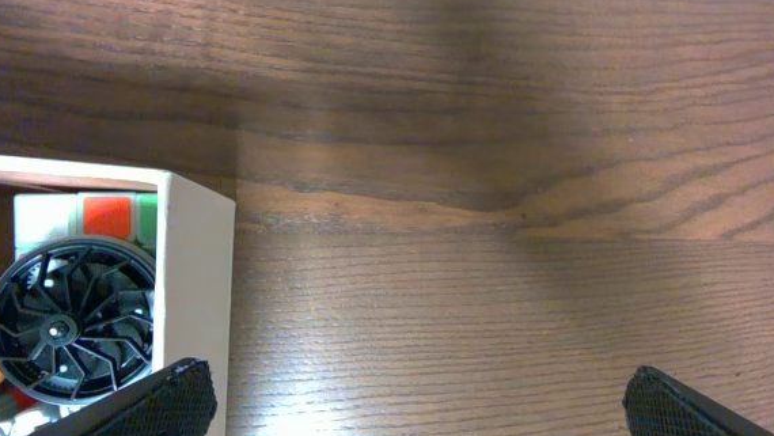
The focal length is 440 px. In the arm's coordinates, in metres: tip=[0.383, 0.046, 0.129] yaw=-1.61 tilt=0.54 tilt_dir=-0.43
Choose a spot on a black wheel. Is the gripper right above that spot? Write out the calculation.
Black wheel: pixel (69, 311)
Spot straight below the gripper: (355, 321)
Gap right in the picture ≈ -0.094 m
Gap up in the picture ≈ 0.014 m
Picture right, in the arm's axes = (cos(yaw), sin(yaw)) = (cos(-1.61), sin(-1.61)) = (-0.039, -0.999)
Picture up, in the arm's axes = (-sin(yaw), cos(yaw)) = (0.999, -0.039)
Move = gap right × picture right + gap up × picture up = -0.094 × (-0.039, -0.999) + 0.014 × (0.999, -0.039) = (0.018, 0.093) m
Target = tip + move = (0.383, 0.046) + (0.018, 0.093) = (0.401, 0.139) m
Distance to move = √(0.018² + 0.093²) = 0.095 m
Lined up (within 0.02 m)? 0.095 ≥ 0.02, so no
